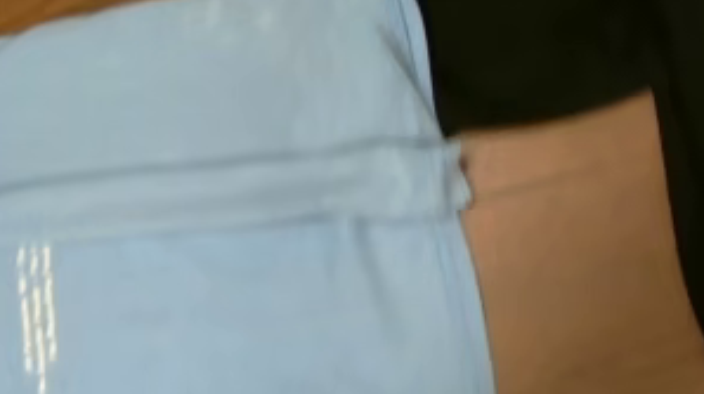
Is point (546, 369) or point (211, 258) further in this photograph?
point (211, 258)

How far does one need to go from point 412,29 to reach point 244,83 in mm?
97

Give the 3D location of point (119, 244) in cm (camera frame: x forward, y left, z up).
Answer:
(43.3, 13.5, -2.7)

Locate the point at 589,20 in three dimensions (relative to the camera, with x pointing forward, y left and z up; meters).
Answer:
(0.392, -0.116, 0.088)

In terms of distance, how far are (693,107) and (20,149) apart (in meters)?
0.37

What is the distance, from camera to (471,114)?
400 millimetres

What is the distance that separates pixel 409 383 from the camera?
1.325 feet

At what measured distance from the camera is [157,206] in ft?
1.41

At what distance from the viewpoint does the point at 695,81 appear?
377mm

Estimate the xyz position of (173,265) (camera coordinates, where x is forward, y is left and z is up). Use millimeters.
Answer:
(427, 102, -39)

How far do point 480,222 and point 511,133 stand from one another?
0.05m

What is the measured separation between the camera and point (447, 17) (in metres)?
0.41

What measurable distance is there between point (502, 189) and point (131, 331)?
21.9 cm

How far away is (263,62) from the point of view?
42.6 cm

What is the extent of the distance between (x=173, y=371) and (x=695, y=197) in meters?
0.28

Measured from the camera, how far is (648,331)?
15.25 inches

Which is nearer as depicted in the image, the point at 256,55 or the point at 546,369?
the point at 546,369

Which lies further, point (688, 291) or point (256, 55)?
point (256, 55)

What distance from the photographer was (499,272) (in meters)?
0.40

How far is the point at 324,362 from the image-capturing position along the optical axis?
0.41m

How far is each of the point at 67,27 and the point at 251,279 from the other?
191 mm
